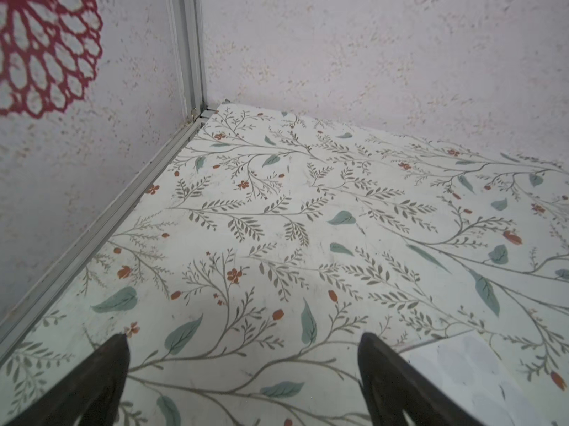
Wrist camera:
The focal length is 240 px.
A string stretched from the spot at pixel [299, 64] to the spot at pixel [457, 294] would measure 345 mm.
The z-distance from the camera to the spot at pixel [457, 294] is 219 mm.
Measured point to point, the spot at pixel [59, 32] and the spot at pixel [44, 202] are 156 mm apart.
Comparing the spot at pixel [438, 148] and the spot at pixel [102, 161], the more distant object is the spot at pixel [438, 148].
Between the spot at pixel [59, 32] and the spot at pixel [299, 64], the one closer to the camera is the spot at pixel [59, 32].
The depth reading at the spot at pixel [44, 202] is 212 mm.
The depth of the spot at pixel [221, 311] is 181 mm.
